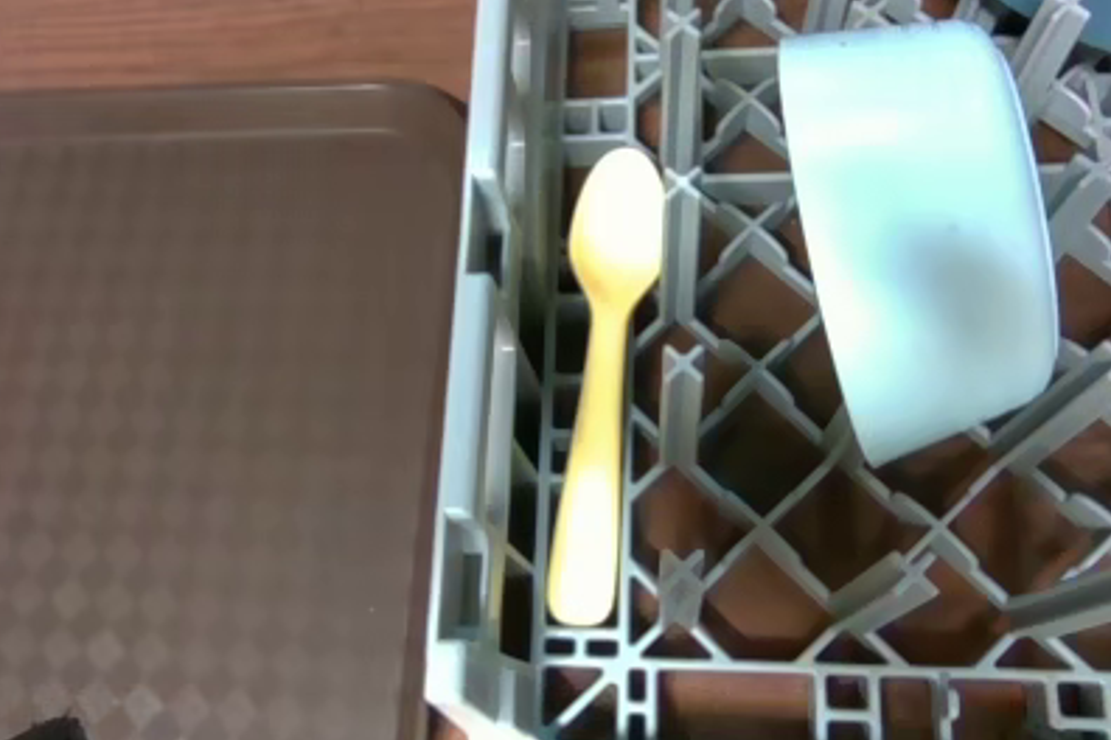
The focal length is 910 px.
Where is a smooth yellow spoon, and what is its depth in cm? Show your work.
Pixel: (615, 228)
Edge pixels: (592, 622), (622, 149)
Size in the image = sqrt((622 - 592)^2 + (622 - 149)^2) = 474 px
Real size ≈ 15.5 cm
Depth = focal length * real size / size in the image = 910 * 15.5 / 474 = 29.8 cm
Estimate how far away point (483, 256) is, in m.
0.25
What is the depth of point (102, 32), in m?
0.41
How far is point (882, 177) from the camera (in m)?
0.20
